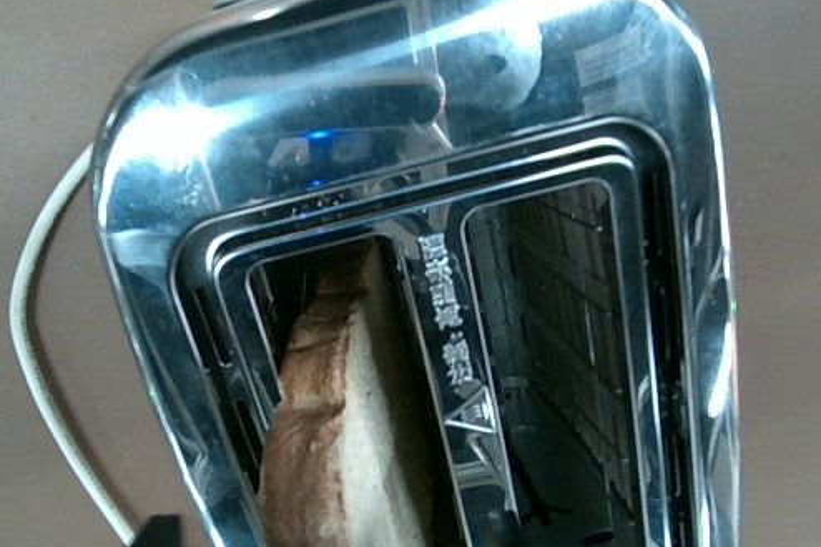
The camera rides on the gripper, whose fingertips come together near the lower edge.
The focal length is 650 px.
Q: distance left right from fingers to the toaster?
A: Right 3.5 cm.
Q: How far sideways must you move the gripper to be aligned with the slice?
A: Right 0.4 cm.
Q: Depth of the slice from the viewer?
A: 13.5 cm.
